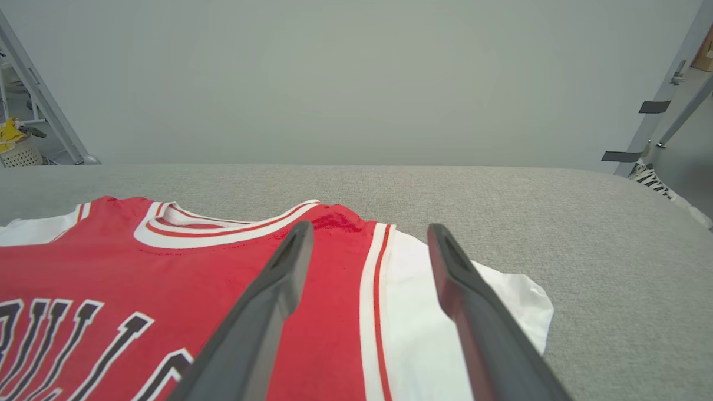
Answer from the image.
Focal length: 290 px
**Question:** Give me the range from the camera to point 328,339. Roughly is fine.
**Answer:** ~17 cm

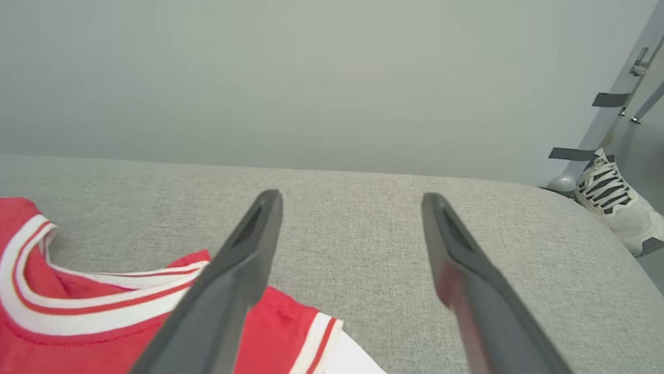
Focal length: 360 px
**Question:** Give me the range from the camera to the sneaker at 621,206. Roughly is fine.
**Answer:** ~61 cm

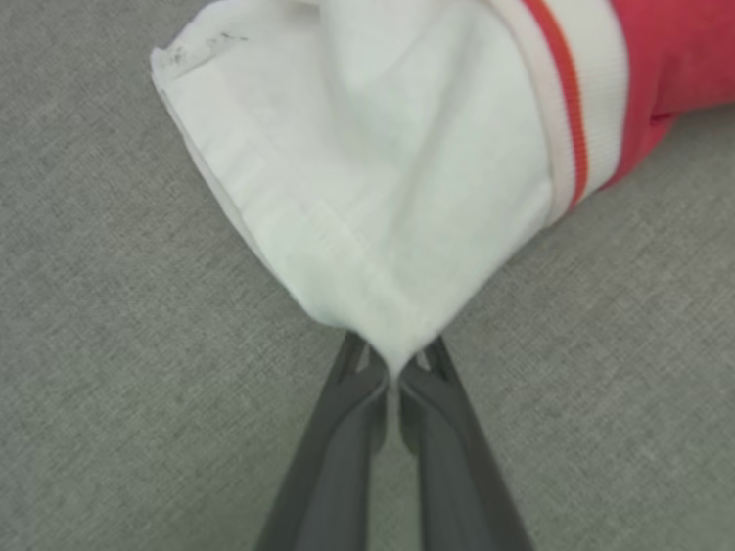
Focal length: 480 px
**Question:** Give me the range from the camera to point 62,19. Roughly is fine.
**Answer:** ~16 cm

